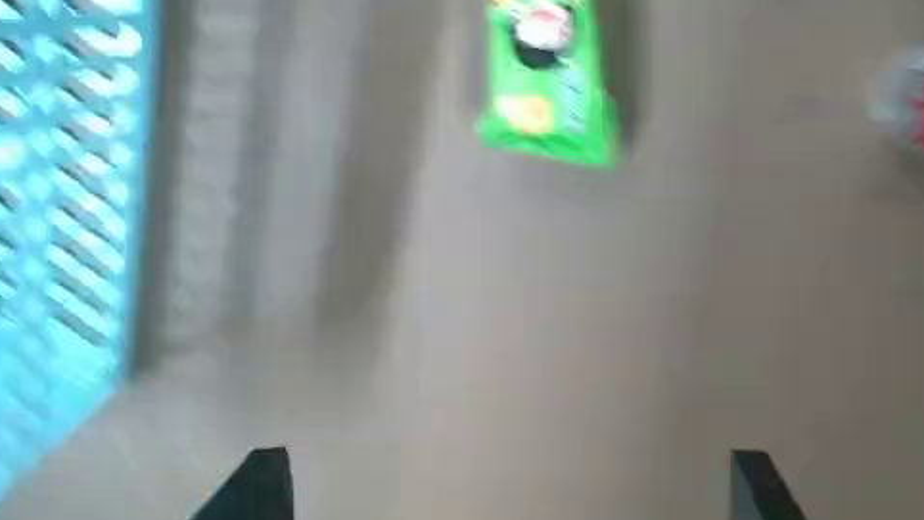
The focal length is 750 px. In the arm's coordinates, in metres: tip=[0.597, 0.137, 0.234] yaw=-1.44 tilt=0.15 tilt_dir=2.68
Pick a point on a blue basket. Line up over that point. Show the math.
Blue basket: at (48, 2)
Going straight down, the gripper lands at: (578, 200)
Offset right in the image ≈ -0.204 m
Offset up in the image ≈ 0.096 m
Image right, in the arm's axes = (cos(yaw), sin(yaw)) = (cos(-1.44), sin(-1.44)) = (0.130, -0.991)
Image up, in the arm's axes = (-sin(yaw), cos(yaw)) = (0.991, 0.130)
Move = offset right * image right + offset up * image up = -0.204 * (0.130, -0.991) + 0.096 * (0.991, 0.130) = (0.069, 0.215) m
New position = tip + move = (0.597, 0.137) + (0.069, 0.215) = (0.666, 0.352) m
Length of the move = sqrt(0.069^2 + 0.215^2) = 0.226 m
Lined up already (within 0.02 m)? 0.226 >= 0.02, so no
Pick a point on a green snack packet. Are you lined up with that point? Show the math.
Green snack packet: at (547, 98)
Going straight down, the gripper lands at: (578, 200)
Offset right in the image ≈ -0.011 m
Offset up in the image ≈ 0.054 m
Image right, in the arm's axes = (cos(yaw), sin(yaw)) = (cos(-1.44), sin(-1.44)) = (0.130, -0.991)
Image up, in the arm's axes = (-sin(yaw), cos(yaw)) = (0.991, 0.130)
Move = offset right * image right + offset up * image up = -0.011 * (0.130, -0.991) + 0.054 * (0.991, 0.130) = (0.052, 0.018) m
New position = tip + move = (0.597, 0.137) + (0.052, 0.018) = (0.649, 0.155) m
Length of the move = sqrt(0.052^2 + 0.018^2) = 0.055 m
Lined up (within 0.02 m)? 0.055 >= 0.02, so no
